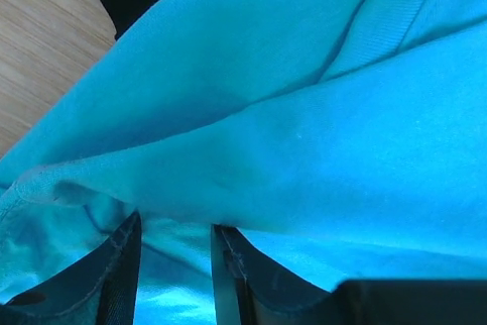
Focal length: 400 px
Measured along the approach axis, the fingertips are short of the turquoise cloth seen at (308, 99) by 0.014m.
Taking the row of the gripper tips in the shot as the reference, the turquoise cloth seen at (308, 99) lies above it.
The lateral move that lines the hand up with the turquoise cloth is 0.041m to the right.
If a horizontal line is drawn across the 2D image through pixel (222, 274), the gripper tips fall above it.
